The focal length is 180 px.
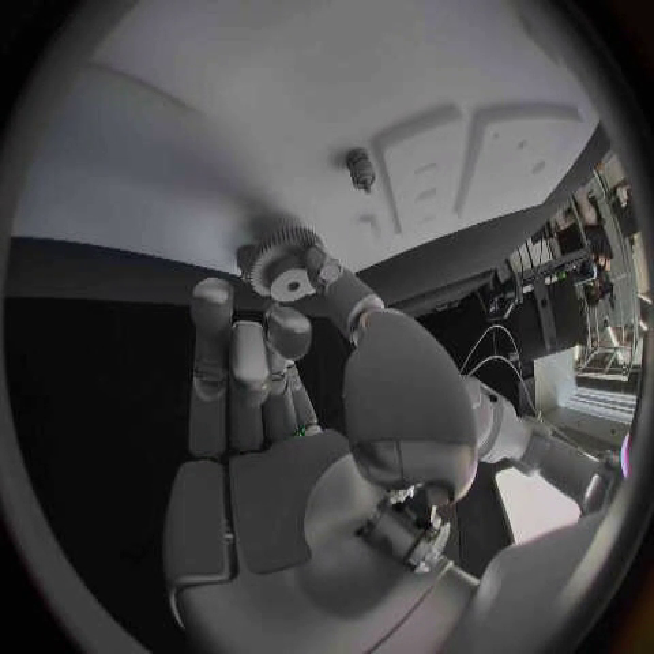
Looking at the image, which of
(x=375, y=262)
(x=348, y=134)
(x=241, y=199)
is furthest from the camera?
(x=375, y=262)

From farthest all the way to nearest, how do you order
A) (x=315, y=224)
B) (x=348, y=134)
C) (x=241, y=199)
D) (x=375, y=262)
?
(x=375, y=262), (x=315, y=224), (x=241, y=199), (x=348, y=134)

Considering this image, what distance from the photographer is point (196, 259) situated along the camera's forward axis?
0.133 metres

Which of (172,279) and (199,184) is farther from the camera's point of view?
(172,279)

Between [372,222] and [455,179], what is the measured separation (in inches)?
3.13

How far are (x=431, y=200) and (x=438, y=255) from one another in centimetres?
18.6

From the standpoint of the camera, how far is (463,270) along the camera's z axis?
1.305ft

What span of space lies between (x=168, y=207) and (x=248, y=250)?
2.87 inches

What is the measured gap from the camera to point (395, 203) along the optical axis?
0.123 metres

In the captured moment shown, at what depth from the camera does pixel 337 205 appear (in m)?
0.126

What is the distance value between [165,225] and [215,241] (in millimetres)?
42

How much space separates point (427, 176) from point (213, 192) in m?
0.135

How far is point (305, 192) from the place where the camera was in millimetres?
108

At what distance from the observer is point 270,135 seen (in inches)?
2.61

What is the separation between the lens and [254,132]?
2.46 inches

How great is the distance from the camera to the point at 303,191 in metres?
0.106

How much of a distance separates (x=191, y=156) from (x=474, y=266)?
0.570 meters

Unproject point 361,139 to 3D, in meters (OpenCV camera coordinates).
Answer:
(0.021, -0.079, 0.077)

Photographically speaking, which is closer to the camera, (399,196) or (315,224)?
(399,196)

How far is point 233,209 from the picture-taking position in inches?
4.01

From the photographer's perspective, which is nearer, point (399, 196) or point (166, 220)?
point (166, 220)

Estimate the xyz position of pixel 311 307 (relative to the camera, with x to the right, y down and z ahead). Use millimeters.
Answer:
(-23, -32, 391)

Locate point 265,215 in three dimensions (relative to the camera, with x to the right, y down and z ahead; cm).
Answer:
(-4.0, -6.2, 11.7)
